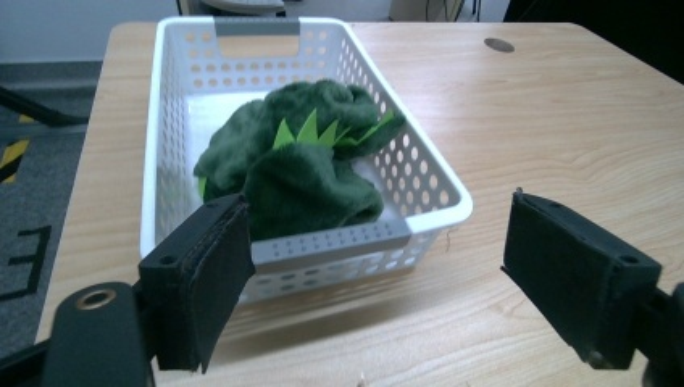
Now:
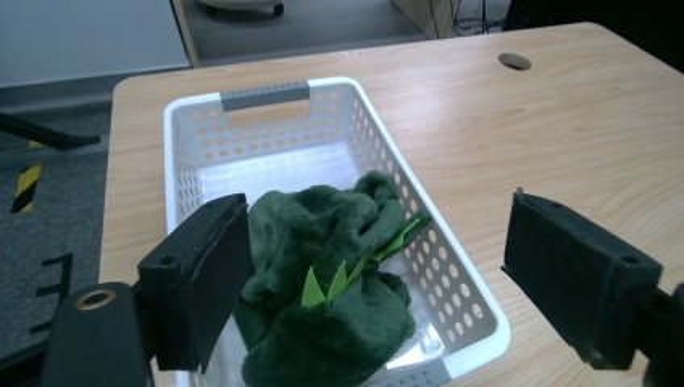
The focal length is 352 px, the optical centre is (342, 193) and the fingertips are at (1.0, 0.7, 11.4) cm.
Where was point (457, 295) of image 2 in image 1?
[426, 192]
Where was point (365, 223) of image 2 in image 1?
[341, 97]
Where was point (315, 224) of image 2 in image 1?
[292, 97]
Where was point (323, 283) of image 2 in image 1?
[294, 127]
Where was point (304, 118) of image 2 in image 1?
[293, 56]
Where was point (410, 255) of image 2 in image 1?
[385, 173]
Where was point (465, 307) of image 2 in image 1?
[433, 200]
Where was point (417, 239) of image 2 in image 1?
[391, 147]
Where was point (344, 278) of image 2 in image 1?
[315, 131]
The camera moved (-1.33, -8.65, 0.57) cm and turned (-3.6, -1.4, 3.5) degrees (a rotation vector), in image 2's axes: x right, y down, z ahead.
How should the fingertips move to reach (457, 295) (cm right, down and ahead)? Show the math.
In image 1: (426, 192)
Lens distortion: small
Without the rotation = (426, 192) rotated by (3.6, 1.4, -3.5) degrees = (434, 164)
Disparity in y = 164 − 295 = -131 px
Pixels from centre = 164 − 193 = -29 px
Depth = (focal length × move down − pixels from centre × move ahead) / disparity = (352 × (-8.65) − (-29) × 0.57) / (-131) = (-3044.8 − (-16.53)) / (-131) = -3028.27 / (-131) = 23.1 cm
Right of the camera = (x − centre x) × depth / focal length = (457 − 342) × 23.1 / 352 = 7.5 cm
Down from the camera = (y − centre y) × depth / focal length = (295 − 193) × 23.1 / 352 = 6.7 cm
From the fingertips = (right, down, depth) − fingertips = (7.5, 6.7, 23.1) − (1.0, 0.7, 11.4) = (6.5, 6.0, 11.7) cm
Between the fingers? no
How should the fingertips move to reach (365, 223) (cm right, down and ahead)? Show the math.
In image 1: (341, 97)
Lens distortion: small
Without the rotation = (341, 97) rotated by (3.6, 1.4, -3.5) degrees = (343, 73)
Disparity in y = 73 − 223 = -150 px
Pixels from centre = 73 − 193 = -120 px
Depth = (focal length × move down − pixels from centre × move ahead) / disparity = (352 × (-8.65) − (-120) × 0.57) / (-150) = (-3044.8 − (-68.4)) / (-150) = -2976.4 / (-150) = 19.8 cm
Right of the camera = (x − centre x) × depth / focal length = (365 − 342) × 19.8 / 352 = 1.3 cm
Down from the camera = (y − centre y) × depth / focal length = (223 − 193) × 19.8 / 352 = 1.7 cm
From the fingertips = (right, down, depth) − fingertips = (1.3, 1.7, 19.8) − (1.0, 0.7, 11.4) = (0.3, 1.0, 8.4) cm
Between the fingers? no
